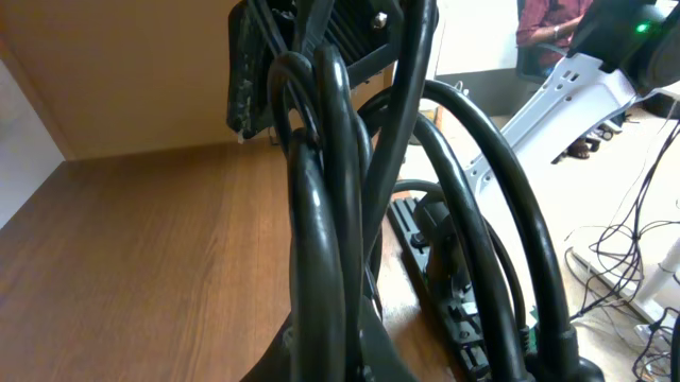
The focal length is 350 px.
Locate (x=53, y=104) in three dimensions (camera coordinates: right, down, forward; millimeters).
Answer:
(-670, -204, 797)

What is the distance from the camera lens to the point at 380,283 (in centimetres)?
53.0

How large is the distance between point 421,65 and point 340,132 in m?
0.03

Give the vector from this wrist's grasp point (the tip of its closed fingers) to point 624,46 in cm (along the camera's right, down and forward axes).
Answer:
(25.6, -16.5, 21.1)

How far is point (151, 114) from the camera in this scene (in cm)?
84.3

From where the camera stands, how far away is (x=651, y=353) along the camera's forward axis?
119.3 cm

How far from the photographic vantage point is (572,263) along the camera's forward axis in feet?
4.96

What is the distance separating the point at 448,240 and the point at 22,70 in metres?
0.94

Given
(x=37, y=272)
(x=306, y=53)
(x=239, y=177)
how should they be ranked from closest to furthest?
(x=306, y=53) < (x=37, y=272) < (x=239, y=177)

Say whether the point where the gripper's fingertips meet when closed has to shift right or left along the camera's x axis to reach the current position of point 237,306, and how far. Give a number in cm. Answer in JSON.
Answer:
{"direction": "left", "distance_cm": 15.0}

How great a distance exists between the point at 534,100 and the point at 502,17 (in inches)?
94.26

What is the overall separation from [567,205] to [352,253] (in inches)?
83.79

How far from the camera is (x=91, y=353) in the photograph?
0.45 meters

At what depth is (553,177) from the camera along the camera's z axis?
2.04m

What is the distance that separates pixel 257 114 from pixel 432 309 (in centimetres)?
40.2

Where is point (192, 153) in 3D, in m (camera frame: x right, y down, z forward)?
(-0.375, -0.098, 0.874)

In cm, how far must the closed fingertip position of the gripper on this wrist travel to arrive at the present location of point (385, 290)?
44.4

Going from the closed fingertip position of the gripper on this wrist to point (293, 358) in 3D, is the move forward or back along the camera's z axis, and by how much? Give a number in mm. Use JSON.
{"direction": "back", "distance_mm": 35}

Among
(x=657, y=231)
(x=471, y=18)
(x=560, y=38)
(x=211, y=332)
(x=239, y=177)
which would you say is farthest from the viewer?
(x=471, y=18)

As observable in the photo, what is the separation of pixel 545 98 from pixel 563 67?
0.111 ft

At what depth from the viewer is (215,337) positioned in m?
0.47

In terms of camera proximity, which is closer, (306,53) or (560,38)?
(306,53)

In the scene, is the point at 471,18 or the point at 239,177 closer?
the point at 239,177

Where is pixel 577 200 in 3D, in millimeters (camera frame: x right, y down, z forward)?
(1284, 45, 1855)

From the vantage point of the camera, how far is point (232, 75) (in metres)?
0.18

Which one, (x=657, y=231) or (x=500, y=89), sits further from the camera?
(x=500, y=89)

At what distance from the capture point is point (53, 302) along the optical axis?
52.0cm
